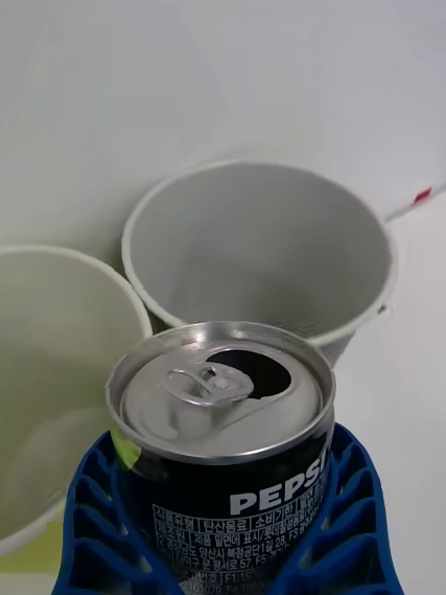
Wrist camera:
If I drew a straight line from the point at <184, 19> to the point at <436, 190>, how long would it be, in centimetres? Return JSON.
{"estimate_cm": 57.6}
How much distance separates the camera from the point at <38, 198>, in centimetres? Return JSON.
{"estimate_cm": 30.8}
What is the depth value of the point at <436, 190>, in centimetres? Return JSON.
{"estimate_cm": 70.0}
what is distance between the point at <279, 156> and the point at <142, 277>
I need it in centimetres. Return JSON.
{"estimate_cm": 20.9}
